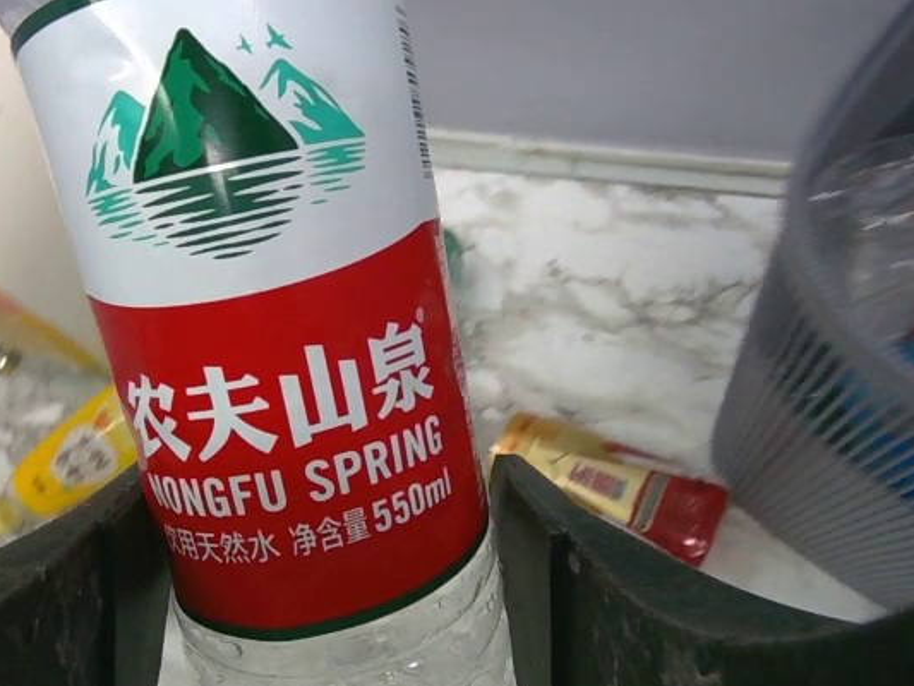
Test: the red label near <292, 393> width greater than 90 millimeters?
A) No B) Yes

A

How much distance separates the camera from the red label near <292, 393>?
A) 34 millimeters B) 70 millimeters C) 100 millimeters D) 49 millimeters

C

How far back from the lens is the yellow bottle near <84, 453>?
A) 310 millimeters B) 553 millimeters

B

